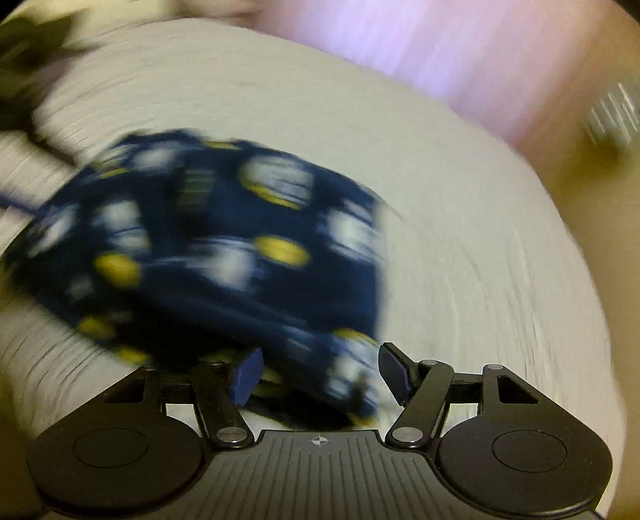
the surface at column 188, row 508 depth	3.5 cm
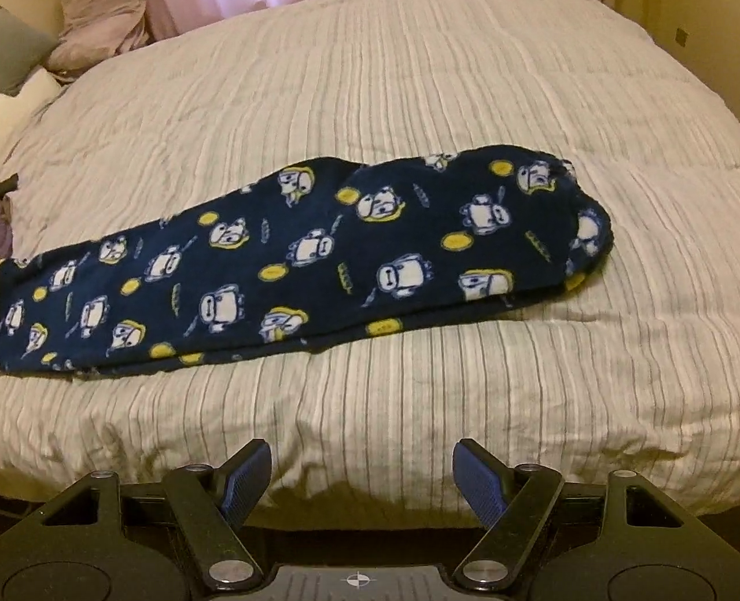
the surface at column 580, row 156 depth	55.2 cm
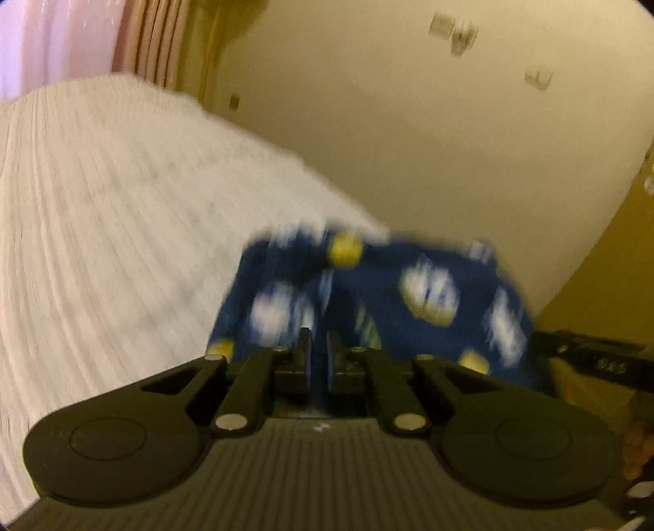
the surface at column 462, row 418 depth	6.2 cm
